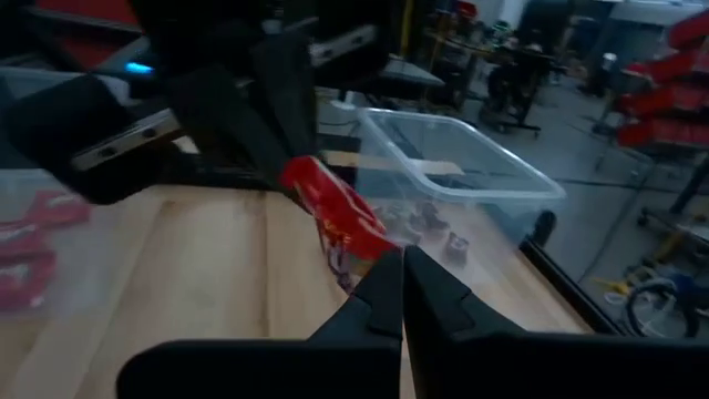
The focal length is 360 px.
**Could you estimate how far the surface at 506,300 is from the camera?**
45.3cm

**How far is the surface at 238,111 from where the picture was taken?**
16.3cm

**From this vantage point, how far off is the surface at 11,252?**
27.9cm

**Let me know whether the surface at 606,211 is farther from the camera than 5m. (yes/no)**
No

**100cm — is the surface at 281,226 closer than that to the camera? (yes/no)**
Yes

